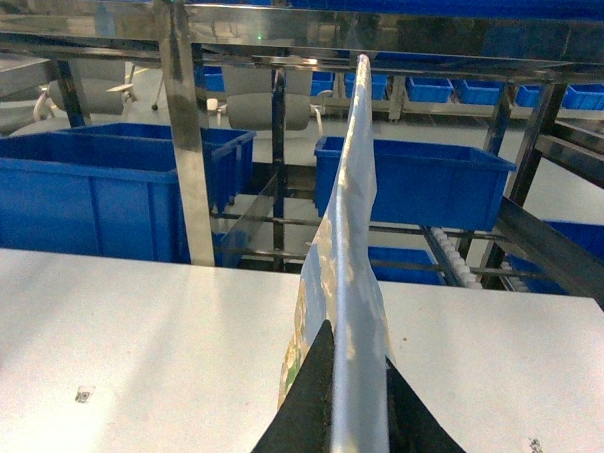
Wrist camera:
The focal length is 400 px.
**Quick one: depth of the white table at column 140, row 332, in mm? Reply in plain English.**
The white table at column 140, row 332 sits 495 mm from the camera.

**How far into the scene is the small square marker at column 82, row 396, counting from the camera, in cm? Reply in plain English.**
The small square marker at column 82, row 396 sits 41.6 cm from the camera.

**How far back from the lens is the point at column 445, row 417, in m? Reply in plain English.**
From the lens, the point at column 445, row 417 is about 0.401 m away.

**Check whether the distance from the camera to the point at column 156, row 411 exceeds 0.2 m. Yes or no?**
yes

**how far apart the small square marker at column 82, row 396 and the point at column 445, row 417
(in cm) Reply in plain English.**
The estimated distance from the point at column 445, row 417 to the small square marker at column 82, row 396 is 38.0 cm.

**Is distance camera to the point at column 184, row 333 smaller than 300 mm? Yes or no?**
no

